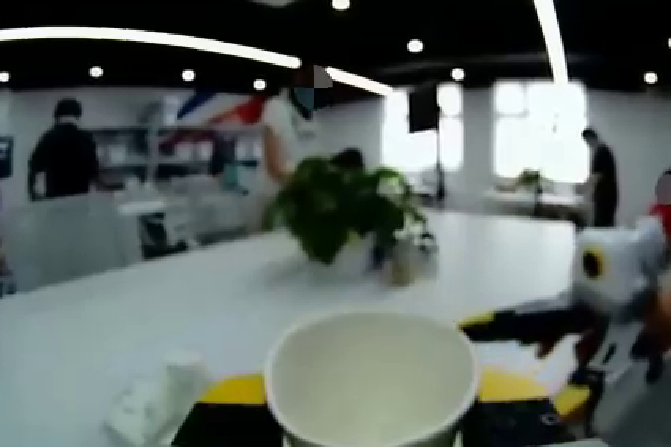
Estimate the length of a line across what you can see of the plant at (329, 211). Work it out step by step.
Real size: about 33.8 cm
Edges: (274, 203), (410, 224)
Size in pixels = sqrt((410 - 274)^2 + (224 - 203)^2) = 138 px
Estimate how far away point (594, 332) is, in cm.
23.6
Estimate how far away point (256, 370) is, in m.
0.451
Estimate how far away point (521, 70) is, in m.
4.503
